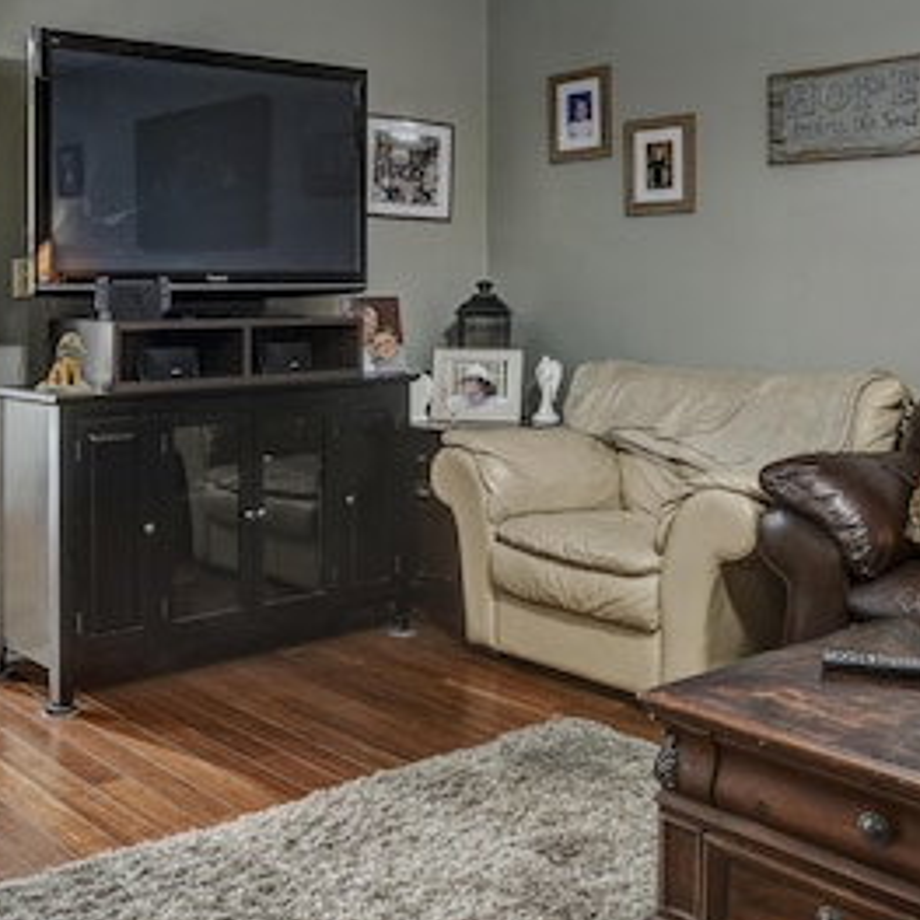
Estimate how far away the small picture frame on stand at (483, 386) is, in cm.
473.8
